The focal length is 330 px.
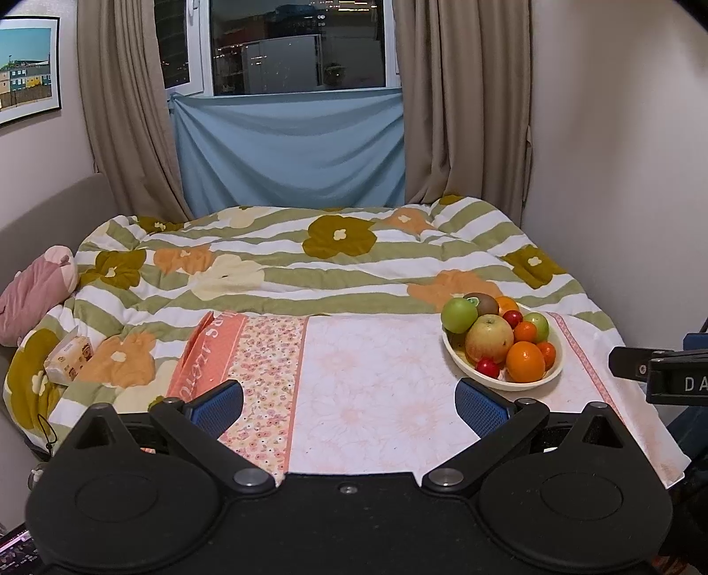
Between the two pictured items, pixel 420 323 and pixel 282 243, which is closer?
pixel 420 323

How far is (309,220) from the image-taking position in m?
1.234

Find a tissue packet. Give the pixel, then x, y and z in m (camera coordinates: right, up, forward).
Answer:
(68, 358), at (-0.711, -0.128, 0.604)

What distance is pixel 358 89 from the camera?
1.331 metres

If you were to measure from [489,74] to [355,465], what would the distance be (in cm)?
158.7

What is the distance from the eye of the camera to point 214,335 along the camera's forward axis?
1.698 feet

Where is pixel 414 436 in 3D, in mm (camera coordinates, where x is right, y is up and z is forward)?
(78, -154, 369)

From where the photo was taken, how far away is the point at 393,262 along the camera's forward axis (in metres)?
1.018

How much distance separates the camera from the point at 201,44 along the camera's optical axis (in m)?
1.110

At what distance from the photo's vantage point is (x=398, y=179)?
1604 mm

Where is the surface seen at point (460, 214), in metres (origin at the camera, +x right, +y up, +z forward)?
(0.459, 0.381, 1.268)

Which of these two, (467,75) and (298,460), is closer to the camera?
(298,460)

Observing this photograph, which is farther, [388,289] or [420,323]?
[388,289]

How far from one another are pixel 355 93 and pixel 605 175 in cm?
115.9

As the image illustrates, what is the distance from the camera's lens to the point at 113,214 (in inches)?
52.12

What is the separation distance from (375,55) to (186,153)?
1.073 m

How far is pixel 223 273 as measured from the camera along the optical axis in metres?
1.026

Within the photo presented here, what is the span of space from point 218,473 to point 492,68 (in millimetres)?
1664
